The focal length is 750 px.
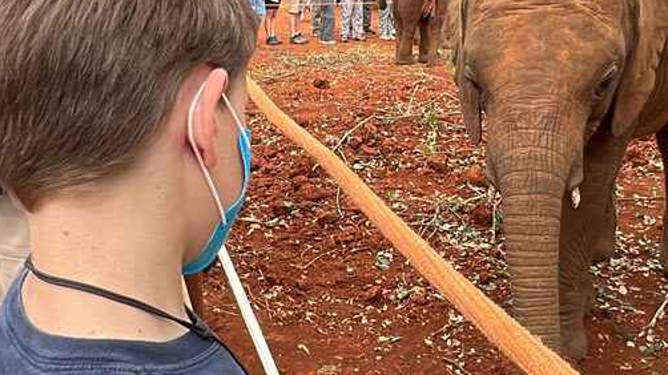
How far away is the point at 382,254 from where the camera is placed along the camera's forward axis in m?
5.01

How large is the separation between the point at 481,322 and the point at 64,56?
1350 mm

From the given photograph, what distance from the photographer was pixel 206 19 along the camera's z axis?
961 millimetres

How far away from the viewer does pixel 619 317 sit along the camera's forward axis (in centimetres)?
421

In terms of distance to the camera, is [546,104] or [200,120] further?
[546,104]

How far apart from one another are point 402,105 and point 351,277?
4.33m

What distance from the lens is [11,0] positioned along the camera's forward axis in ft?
2.95

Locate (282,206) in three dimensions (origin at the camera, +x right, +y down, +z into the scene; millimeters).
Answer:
(-392, 147, 5910)

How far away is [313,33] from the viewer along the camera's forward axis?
18.6 meters

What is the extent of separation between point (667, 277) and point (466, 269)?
126cm

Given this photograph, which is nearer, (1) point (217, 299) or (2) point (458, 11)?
(2) point (458, 11)

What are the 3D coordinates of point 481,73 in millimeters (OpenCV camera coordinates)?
(613, -473, 3080)

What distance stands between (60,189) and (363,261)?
4.05 m

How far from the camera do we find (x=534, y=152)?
2.83m

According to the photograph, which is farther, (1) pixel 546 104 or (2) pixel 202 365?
(1) pixel 546 104

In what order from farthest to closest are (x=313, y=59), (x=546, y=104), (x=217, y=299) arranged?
(x=313, y=59) → (x=217, y=299) → (x=546, y=104)

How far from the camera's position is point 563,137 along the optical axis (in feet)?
9.33

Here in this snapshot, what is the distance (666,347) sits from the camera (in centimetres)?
389

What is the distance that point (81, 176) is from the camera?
3.14 ft

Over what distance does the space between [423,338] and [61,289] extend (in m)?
3.27

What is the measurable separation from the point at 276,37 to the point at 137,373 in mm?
16653

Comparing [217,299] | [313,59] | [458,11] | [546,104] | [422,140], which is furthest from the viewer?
[313,59]

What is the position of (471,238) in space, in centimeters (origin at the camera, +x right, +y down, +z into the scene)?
(96, 35, 521)
